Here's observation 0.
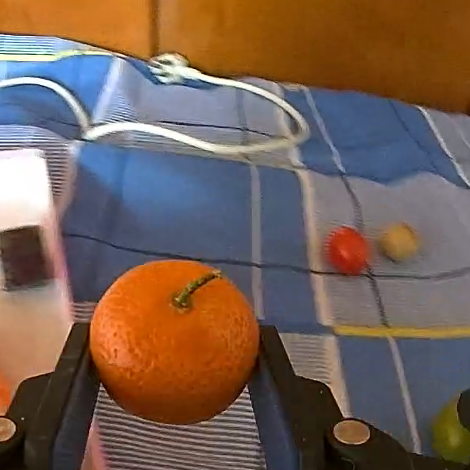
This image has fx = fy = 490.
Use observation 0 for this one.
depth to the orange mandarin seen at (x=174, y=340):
0.096 m
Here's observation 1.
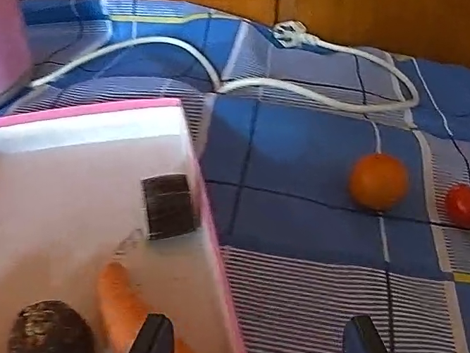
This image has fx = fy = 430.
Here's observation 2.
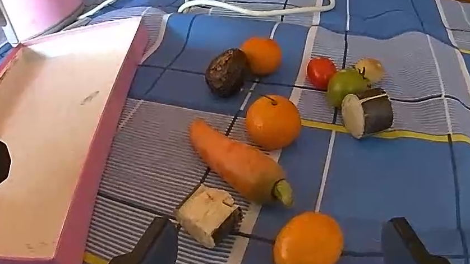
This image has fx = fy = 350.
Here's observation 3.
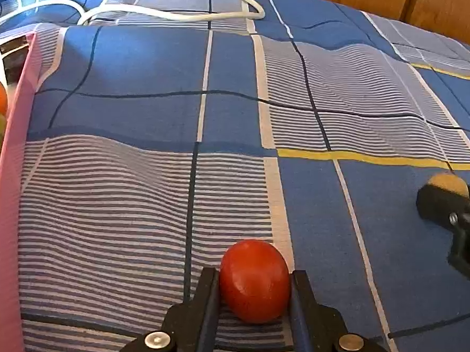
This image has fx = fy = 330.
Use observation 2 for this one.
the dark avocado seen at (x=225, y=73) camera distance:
0.282 m
